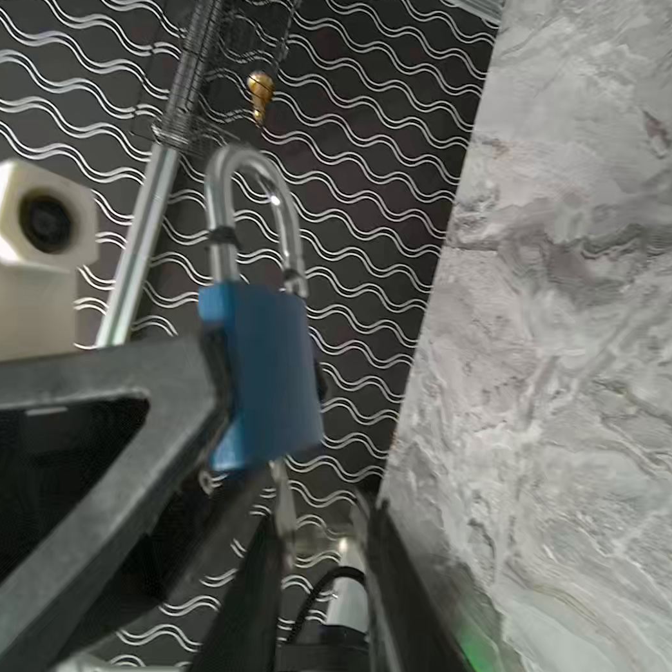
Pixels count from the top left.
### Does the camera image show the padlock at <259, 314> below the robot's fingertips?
no

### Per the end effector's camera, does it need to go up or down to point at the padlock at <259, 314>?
up

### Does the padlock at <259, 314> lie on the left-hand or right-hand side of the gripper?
left

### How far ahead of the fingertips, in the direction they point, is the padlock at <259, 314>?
0.023 m

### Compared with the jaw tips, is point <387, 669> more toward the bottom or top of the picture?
bottom

